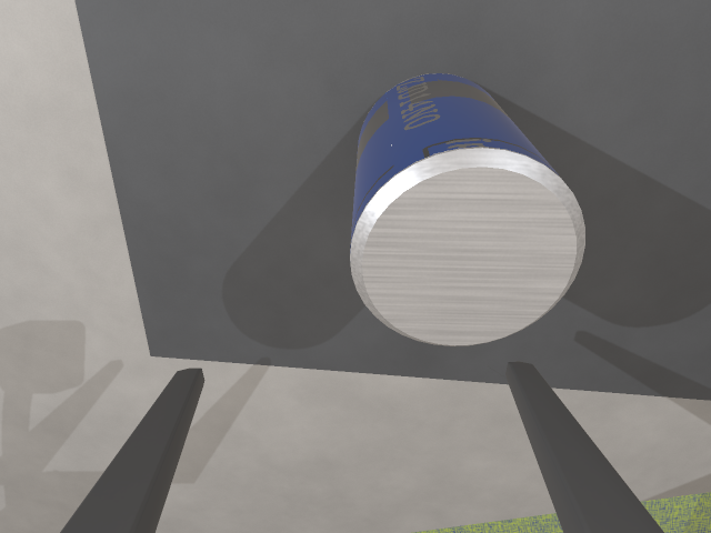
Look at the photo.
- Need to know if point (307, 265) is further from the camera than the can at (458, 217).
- yes
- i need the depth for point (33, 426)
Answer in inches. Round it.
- 15 inches
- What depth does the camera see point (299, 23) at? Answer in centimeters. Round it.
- 21 centimeters
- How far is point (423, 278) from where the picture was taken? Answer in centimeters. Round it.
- 15 centimeters
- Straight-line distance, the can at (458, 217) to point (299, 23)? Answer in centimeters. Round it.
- 13 centimeters
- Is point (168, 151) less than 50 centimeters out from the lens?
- yes
